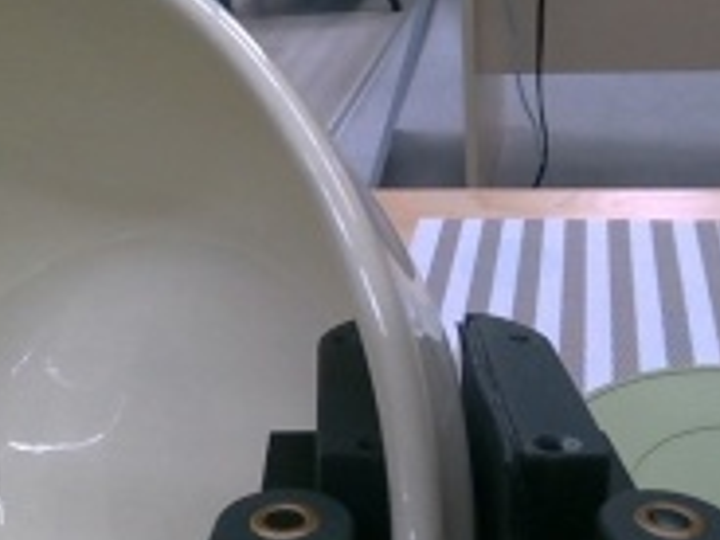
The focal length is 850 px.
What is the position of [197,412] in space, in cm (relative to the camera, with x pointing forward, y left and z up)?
(16.7, 3.2, -2.8)

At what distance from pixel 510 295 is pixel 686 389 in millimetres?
104

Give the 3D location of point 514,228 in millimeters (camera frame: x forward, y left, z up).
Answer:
(474, -85, 22)

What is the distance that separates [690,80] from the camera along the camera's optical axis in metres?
2.41

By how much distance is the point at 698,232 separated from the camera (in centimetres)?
45.1

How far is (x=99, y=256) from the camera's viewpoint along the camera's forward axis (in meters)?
0.17

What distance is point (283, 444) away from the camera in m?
0.09

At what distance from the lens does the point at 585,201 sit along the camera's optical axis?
1.624 ft

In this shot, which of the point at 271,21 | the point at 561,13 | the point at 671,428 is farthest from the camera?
the point at 271,21

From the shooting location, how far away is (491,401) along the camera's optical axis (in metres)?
0.08

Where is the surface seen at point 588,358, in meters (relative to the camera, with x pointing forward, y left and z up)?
(0.370, -0.100, -0.039)

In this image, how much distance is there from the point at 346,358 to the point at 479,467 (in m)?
0.02

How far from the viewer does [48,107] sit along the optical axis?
15.4cm

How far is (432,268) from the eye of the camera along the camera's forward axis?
17.65 inches

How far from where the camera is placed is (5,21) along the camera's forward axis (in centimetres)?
13.2

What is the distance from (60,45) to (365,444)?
90mm

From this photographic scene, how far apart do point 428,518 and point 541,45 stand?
61.75 inches

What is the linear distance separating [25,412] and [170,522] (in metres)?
0.04

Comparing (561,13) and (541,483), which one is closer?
(541,483)

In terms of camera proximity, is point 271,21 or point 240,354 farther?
point 271,21

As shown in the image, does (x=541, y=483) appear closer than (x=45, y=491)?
Yes

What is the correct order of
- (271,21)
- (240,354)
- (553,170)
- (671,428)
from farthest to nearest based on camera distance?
(271,21) → (553,170) → (671,428) → (240,354)

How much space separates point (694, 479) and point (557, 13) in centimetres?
137.6
